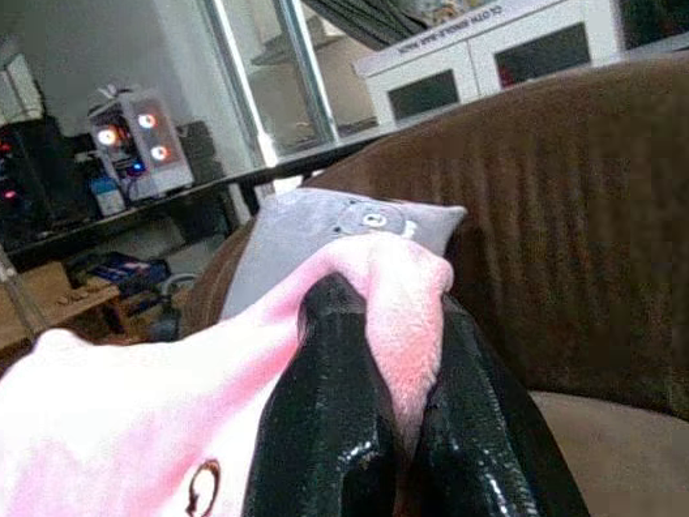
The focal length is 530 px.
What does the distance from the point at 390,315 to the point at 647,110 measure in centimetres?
58.0

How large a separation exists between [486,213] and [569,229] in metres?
0.10

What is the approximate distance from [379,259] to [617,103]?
1.925 feet

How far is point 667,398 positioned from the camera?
530 mm

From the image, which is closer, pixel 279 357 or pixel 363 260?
pixel 363 260

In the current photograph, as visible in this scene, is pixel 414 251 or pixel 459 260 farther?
pixel 459 260

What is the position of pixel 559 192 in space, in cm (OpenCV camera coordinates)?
(24.1, -7.4, 59.6)

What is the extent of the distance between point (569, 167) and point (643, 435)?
286 millimetres

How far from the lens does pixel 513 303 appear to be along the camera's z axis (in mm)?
625

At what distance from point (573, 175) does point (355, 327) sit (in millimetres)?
584

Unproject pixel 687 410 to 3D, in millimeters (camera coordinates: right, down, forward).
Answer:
(331, 147, 512)

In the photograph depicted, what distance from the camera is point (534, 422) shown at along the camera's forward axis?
6.3cm

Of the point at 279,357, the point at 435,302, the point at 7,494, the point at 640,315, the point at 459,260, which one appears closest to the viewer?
the point at 435,302

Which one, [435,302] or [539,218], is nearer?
[435,302]

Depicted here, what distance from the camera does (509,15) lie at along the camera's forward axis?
1335 millimetres

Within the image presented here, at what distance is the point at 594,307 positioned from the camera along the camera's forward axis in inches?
22.35

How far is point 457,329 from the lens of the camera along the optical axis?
0.07 m

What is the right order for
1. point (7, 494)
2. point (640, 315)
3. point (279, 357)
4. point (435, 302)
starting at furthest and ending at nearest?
point (640, 315)
point (7, 494)
point (279, 357)
point (435, 302)

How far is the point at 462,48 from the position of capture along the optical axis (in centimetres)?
143.0

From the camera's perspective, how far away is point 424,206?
2.072 ft

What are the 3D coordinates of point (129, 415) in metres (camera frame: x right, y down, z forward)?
(-0.052, 0.038, 0.127)

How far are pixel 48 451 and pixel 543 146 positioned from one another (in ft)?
1.97

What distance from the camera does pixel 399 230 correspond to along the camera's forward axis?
59.8cm
